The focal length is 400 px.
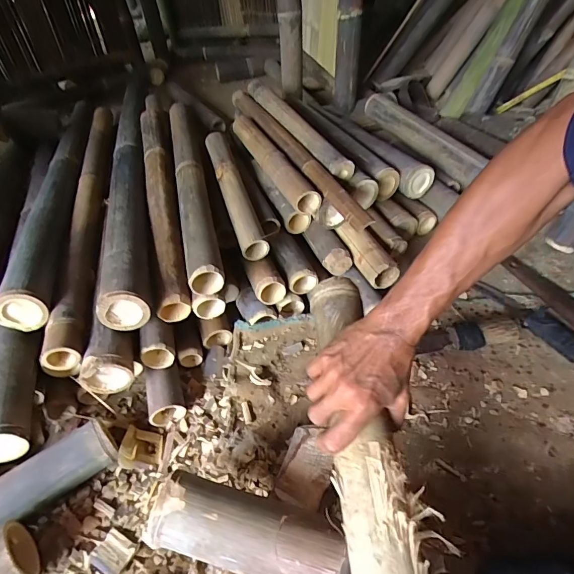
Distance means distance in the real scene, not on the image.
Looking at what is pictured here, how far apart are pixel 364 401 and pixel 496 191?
0.229 meters

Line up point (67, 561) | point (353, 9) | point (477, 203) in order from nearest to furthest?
point (477, 203), point (67, 561), point (353, 9)

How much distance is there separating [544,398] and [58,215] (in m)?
0.920

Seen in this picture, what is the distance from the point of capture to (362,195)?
82.5cm

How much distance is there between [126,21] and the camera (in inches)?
61.38

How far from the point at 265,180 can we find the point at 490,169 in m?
0.546

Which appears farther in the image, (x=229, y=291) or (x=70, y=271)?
(x=229, y=291)

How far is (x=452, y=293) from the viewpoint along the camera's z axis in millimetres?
391

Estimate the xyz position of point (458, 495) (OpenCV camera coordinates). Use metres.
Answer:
(0.232, 0.283, 0.542)

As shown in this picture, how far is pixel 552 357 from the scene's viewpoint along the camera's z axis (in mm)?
679

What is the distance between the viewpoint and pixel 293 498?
0.506 meters

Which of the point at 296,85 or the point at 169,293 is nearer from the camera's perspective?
the point at 169,293

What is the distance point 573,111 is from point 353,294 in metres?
0.278

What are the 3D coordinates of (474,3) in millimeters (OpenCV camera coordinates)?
(736, -1115, 1576)

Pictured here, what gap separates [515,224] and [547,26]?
120.5 cm

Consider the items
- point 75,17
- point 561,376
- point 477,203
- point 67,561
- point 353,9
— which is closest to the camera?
point 477,203

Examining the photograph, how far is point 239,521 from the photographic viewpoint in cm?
42.3

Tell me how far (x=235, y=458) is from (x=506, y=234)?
44.9 cm

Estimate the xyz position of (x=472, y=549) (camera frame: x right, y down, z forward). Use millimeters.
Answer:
(229, 324, 495)

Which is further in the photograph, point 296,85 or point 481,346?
point 296,85

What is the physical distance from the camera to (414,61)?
1607mm

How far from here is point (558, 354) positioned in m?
0.680

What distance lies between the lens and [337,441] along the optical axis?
1.284 feet
